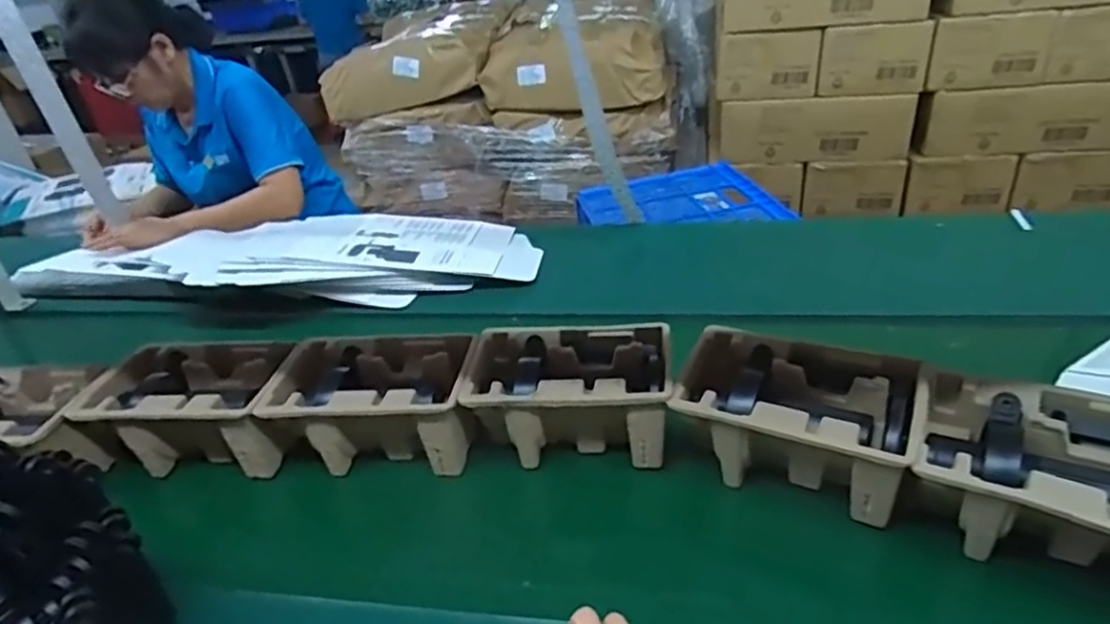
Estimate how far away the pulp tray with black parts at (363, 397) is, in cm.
76.9
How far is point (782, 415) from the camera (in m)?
0.612
